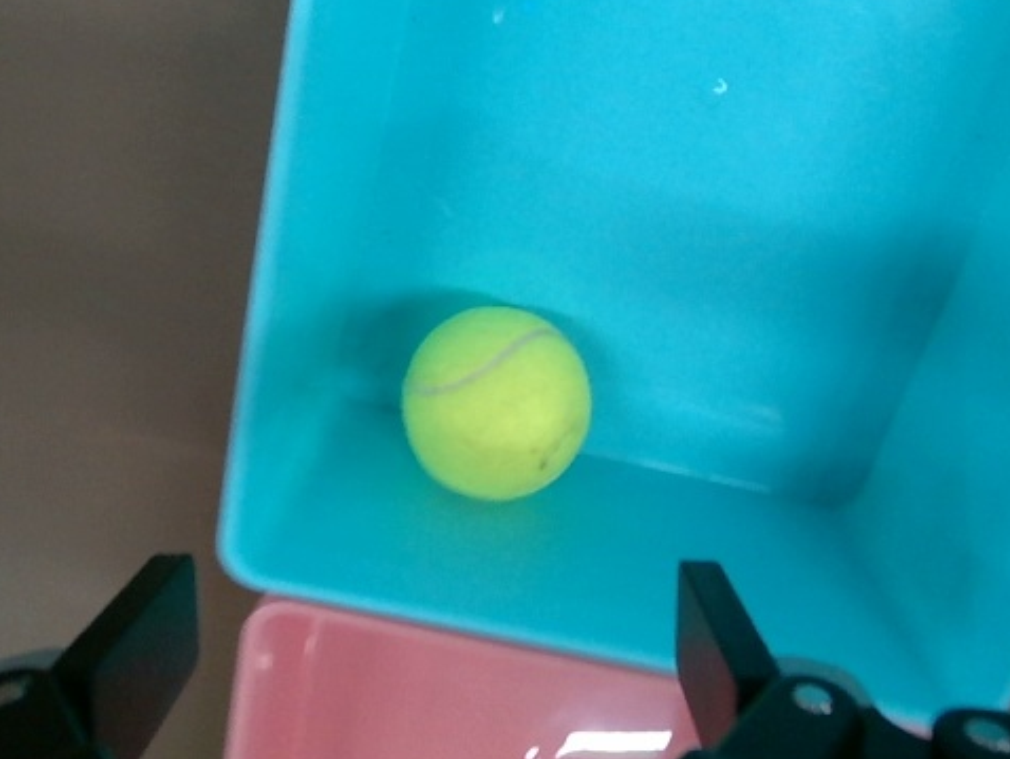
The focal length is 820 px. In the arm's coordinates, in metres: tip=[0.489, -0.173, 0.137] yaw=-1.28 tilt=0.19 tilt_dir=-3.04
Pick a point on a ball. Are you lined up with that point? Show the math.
Ball: at (493, 400)
Where the gripper would land: (473, 359)
Error right in the image ~ 0.007 m
Error up in the image ~ -0.012 m
Image right, in the arm's axes = (cos(yaw), sin(yaw)) = (cos(-1.28), sin(-1.28)) = (0.287, -0.958)
Image up, in the arm's axes = (-sin(yaw), cos(yaw)) = (0.958, 0.287)
Move = error right * image right + error up * image up = 0.007 * (0.287, -0.958) + (-0.012) * (0.958, 0.287) = (-0.009, -0.010) m
Target = tip + move = (0.489, -0.173) + (-0.009, -0.010) = (0.480, -0.183) m
Distance to move = sqrt((-0.009)**2 + (-0.010)**2) = 0.013 m
Lined up (within 0.02 m)? 0.013 < 0.02, so yes
